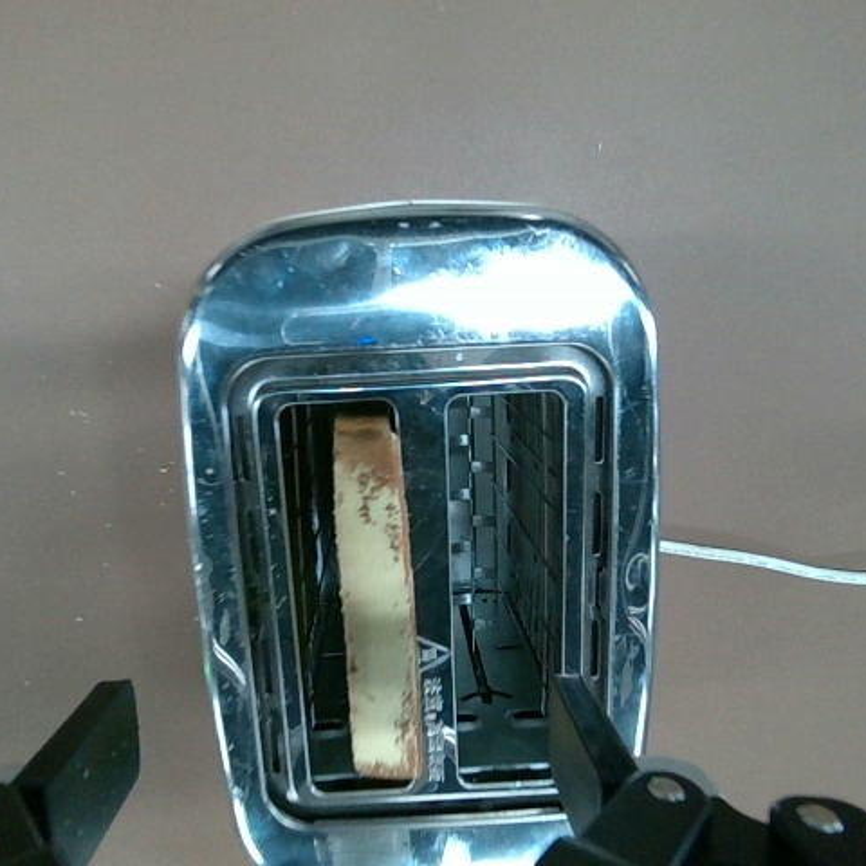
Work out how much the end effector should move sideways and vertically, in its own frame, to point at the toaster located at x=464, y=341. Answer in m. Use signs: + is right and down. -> (0.033, -0.082)
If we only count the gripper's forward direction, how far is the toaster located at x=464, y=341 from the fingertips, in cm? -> 5.2
